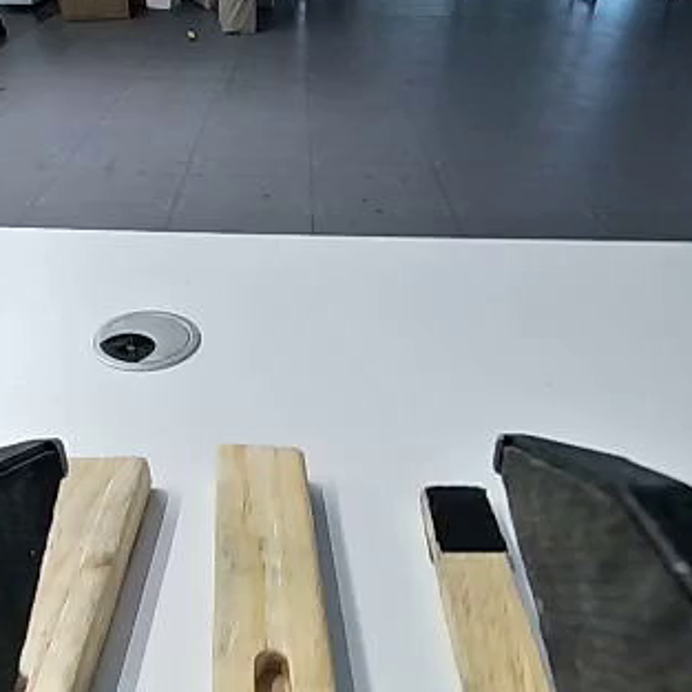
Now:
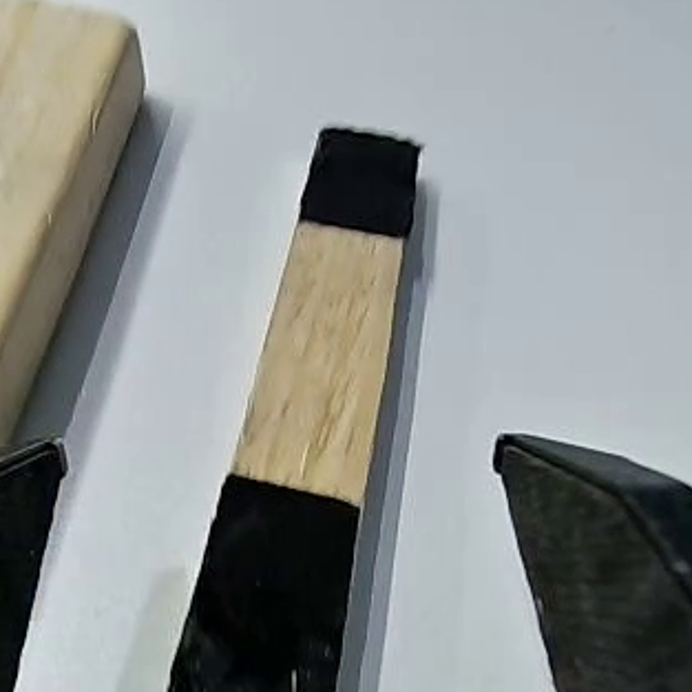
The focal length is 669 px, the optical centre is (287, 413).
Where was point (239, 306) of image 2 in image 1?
[421, 612]
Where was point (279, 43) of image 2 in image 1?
[364, 432]
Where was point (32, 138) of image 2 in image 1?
[285, 537]
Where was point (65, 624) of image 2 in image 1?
out of view
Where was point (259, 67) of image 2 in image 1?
[360, 451]
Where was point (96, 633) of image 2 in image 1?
out of view
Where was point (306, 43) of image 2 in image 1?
[379, 429]
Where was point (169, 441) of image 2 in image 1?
out of view
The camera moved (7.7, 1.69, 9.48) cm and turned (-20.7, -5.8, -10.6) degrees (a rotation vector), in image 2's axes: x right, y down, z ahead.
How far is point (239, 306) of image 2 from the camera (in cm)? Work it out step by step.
Same point in image 1: (421, 612)
Lens distortion: small
Corrected for the turn = (421, 612) rotated by (20.7, 5.8, 10.6) degrees = (469, 394)
Disparity in x = 469 - 239 = 230 px
Pixels from centre = 469 - 287 = 182 px
Depth = (focal length * move right - pixels from centre * move ahead) / disparity = (669 * 7.7 - 182 * 9.48) / 230 = (5151.3 - 1725.36) / 230 = 3425.94 / 230 = 14.9 cm
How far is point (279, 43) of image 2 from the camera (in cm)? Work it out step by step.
Same point in image 1: (364, 432)
Lens distortion: small
Corrected for the turn = (364, 432) rotated by (20.7, 5.8, 10.6) degrees = (458, 203)
Disparity in x = 458 - 279 = 179 px
Pixels from centre = 458 - 287 = 171 px
Depth = (focal length * move right - pixels from centre * move ahead) / disparity = (669 * 7.7 - 171 * 9.48) / 179 = (5151.3 - 1621.08) / 179 = 3530.22 / 179 = 19.7 cm
